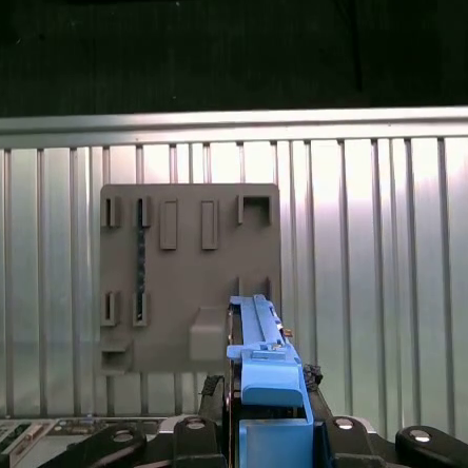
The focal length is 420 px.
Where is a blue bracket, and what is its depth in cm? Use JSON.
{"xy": [273, 383], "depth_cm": 13.0}
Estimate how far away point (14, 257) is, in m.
0.489
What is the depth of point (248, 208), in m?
0.482
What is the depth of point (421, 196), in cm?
49.1
